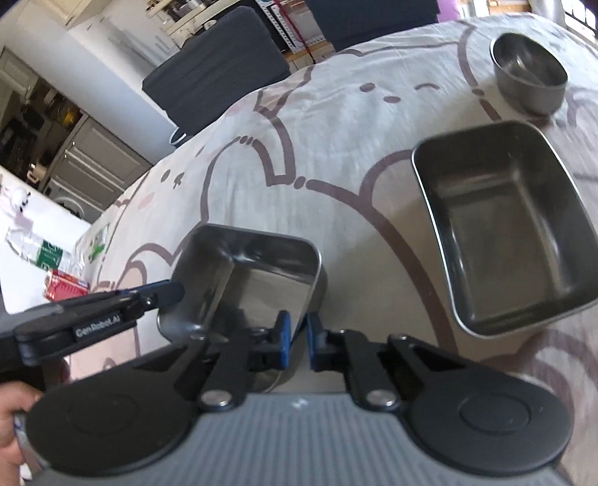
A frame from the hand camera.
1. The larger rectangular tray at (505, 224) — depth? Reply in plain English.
Along the camera's viewing axis, the larger rectangular tray at (505, 224) is 16.1 centimeters out.
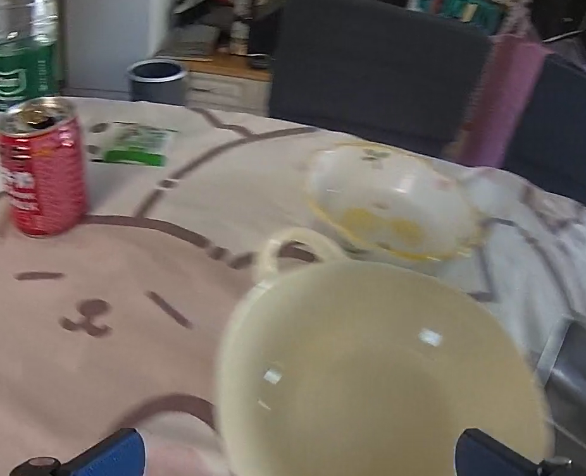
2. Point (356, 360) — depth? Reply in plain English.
Along the camera's viewing axis, point (356, 360) is 26.6 centimeters out.
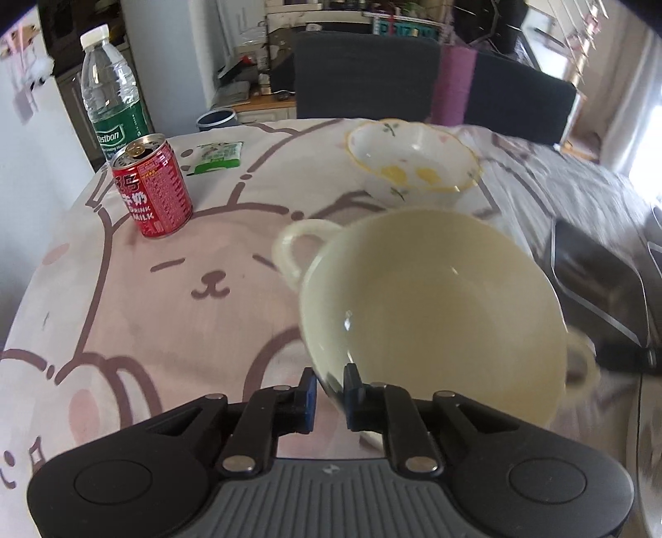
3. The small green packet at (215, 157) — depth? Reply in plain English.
Along the camera's viewing axis, the small green packet at (215, 157) is 35.3 centimeters out.
